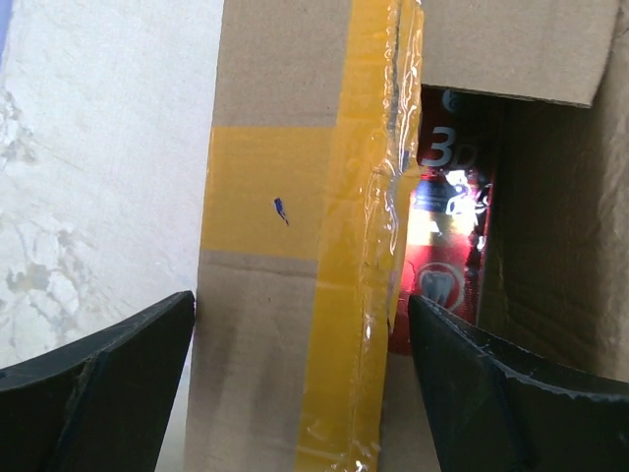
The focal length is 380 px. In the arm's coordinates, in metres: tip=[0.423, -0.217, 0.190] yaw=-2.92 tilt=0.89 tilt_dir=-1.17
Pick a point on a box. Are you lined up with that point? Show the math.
Box: pixel (289, 356)
Spot straight below the gripper: (299, 302)
Error right in the picture ≈ -0.002 m
Error up in the picture ≈ -0.019 m
Picture right, in the arm's axes = (cos(yaw), sin(yaw)) = (cos(-2.92), sin(-2.92)) = (-0.976, -0.220)
Picture up, in the arm's axes = (-sin(yaw), cos(yaw)) = (0.220, -0.976)
Move = error right × picture right + error up × picture up = -0.002 × (-0.976, -0.220) + (-0.019) × (0.220, -0.976) = (-0.002, 0.019) m
Target = tip + move = (0.423, -0.217) + (-0.002, 0.019) = (0.421, -0.198) m
Distance to move = √((-0.002)² + 0.019²) = 0.019 m
Lined up (within 0.02 m)? 0.019 < 0.02, so yes
